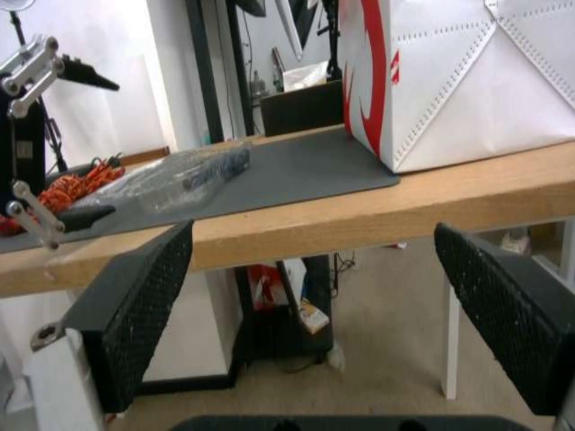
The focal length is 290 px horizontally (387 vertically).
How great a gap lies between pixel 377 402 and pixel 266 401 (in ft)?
1.347

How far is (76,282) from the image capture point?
0.952ft

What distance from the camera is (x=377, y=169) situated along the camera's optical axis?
0.333m

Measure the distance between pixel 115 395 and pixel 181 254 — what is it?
43 mm

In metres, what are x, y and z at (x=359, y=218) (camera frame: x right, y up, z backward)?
(0.058, 0.001, -0.244)

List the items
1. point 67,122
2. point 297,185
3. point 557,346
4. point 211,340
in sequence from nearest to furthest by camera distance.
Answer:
point 557,346 < point 297,185 < point 67,122 < point 211,340

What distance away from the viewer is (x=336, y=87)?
71.5cm

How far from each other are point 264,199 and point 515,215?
229 millimetres

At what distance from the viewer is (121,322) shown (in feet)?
0.235

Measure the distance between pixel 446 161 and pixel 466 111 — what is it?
3.9 cm

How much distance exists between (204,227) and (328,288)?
123.4cm

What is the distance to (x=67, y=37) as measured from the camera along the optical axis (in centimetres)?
88.7

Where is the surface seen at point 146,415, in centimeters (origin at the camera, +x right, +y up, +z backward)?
(-57.9, -59.0, -116.2)

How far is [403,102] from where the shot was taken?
10.92 inches

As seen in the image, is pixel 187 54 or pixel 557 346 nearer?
pixel 557 346

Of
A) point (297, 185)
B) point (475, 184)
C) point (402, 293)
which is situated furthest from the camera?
point (402, 293)

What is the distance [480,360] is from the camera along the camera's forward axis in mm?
1092

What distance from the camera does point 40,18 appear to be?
2.881 ft

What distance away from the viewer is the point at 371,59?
13.00 inches

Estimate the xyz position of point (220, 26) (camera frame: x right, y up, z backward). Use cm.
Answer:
(-30.7, 64.6, -127.2)

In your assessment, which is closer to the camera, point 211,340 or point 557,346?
point 557,346

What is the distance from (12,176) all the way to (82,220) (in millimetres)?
67

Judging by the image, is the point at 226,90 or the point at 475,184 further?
the point at 226,90
